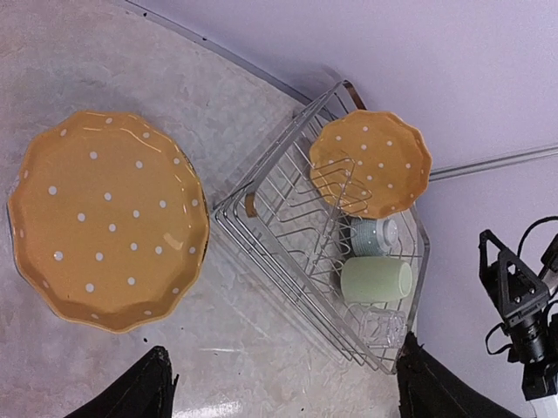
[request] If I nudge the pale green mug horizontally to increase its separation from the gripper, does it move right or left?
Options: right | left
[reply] right
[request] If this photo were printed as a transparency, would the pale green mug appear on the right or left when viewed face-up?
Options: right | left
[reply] right
